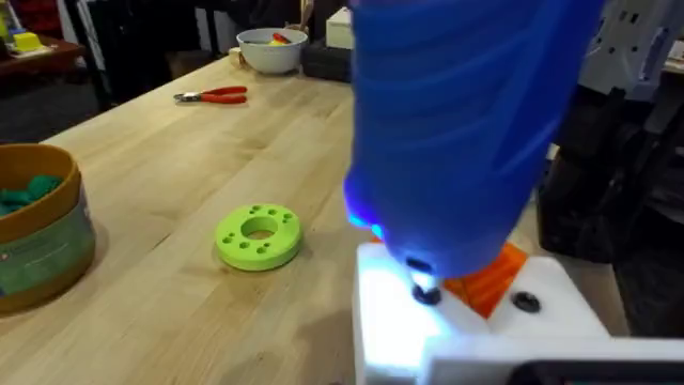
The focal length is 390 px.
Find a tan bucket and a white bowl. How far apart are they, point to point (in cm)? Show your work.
Tan bucket: pixel (37, 234), depth ≈ 30.8 cm
White bowl: pixel (273, 47), depth ≈ 78.3 cm
Gap in the image plane ≈ 34.6 cm
Depth gap = 78.3 - 30.8 = 47.5 cm
Distance = √(gap in the image plane² + depth gap²) = √(34.6² + 47.5²) = 58.8 cm
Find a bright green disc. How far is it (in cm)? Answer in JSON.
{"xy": [259, 234], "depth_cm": 41.9}
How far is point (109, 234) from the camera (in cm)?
41.9
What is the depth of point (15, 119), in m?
2.703
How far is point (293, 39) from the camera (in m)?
0.878
